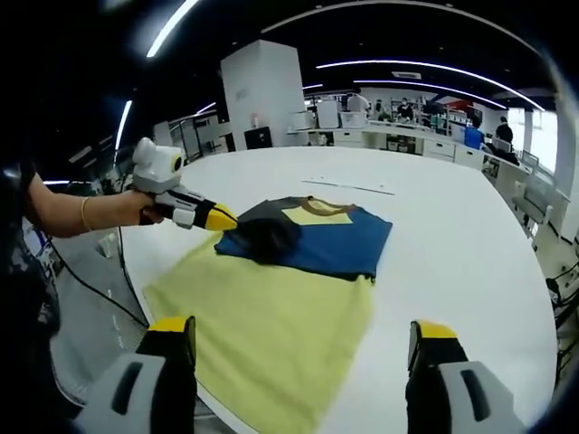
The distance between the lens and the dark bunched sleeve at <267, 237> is 32 centimeters.
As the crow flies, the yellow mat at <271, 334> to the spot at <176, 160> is 27 centimeters.
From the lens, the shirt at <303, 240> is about 35 centimeters away.
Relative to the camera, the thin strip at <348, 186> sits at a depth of 54 centimeters.
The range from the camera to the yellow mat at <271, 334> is 20 centimeters.
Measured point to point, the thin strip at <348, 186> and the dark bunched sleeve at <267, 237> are 33 centimeters apart.
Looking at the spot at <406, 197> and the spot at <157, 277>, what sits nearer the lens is the spot at <157, 277>.
